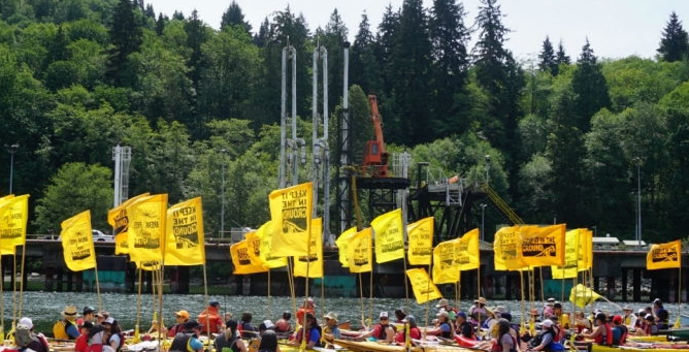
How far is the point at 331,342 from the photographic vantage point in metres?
31.9

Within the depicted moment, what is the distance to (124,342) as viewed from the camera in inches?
1180

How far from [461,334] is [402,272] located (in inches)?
1774

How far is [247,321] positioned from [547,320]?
366 inches

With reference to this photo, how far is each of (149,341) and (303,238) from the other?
7.82 m

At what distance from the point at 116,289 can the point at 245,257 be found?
143 ft

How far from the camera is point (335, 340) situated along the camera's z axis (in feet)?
105

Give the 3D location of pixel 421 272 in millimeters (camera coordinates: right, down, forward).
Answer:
(2684, 3362, 36007)

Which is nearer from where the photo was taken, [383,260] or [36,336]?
[36,336]

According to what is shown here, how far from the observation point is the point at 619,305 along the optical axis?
2934 inches

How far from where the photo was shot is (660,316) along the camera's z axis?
4159cm

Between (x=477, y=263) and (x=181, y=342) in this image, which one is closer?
(x=181, y=342)

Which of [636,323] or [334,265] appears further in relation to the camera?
[334,265]

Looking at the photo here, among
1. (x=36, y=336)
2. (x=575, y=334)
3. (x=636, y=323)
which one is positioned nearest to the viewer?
(x=36, y=336)

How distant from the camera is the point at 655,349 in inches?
1357

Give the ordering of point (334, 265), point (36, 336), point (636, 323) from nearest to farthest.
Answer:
1. point (36, 336)
2. point (636, 323)
3. point (334, 265)

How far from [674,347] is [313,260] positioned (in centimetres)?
1267

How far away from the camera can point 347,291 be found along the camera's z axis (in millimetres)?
79790

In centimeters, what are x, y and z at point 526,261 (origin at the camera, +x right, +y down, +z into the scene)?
(614, 290, 3490)

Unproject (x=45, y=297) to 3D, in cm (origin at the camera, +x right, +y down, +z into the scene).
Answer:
(-2029, 827, 6870)

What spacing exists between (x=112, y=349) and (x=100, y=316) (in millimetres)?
2707

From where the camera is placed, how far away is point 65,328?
1194 inches

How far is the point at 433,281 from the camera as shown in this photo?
36177 mm
